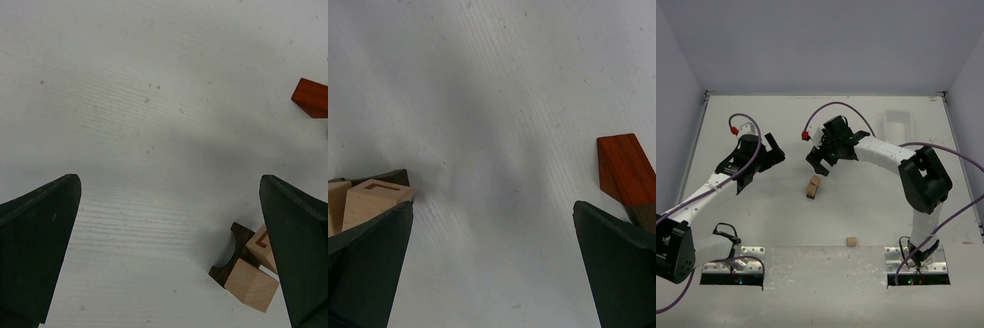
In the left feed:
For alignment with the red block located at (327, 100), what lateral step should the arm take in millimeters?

right: 165

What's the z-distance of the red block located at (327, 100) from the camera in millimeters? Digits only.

322

